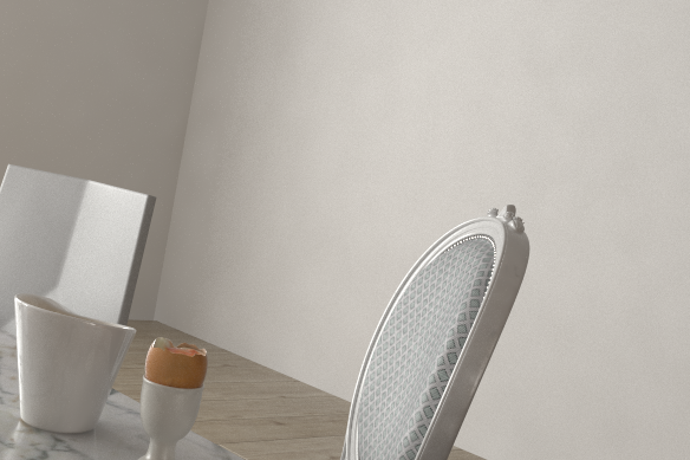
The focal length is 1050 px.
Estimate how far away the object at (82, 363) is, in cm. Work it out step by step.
Endpoints: (49, 299), (49, 431)
Physical size: about 12.0 cm
Apparent size = 431 - 299 = 132 px
Depth = focal length * physical size / apparent size = 1050 * 12.0 / 132 = 95.5 cm
